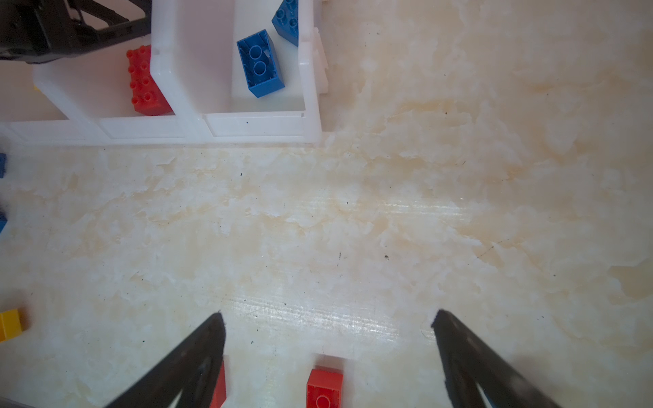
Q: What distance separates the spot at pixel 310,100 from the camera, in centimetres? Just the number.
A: 18
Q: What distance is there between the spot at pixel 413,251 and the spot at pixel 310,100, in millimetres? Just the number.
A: 158
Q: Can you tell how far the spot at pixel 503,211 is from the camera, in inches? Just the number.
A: 8
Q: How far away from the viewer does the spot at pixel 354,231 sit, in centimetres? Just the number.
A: 23
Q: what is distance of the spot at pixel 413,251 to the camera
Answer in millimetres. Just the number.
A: 218
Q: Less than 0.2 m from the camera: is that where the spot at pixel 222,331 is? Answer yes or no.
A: Yes.
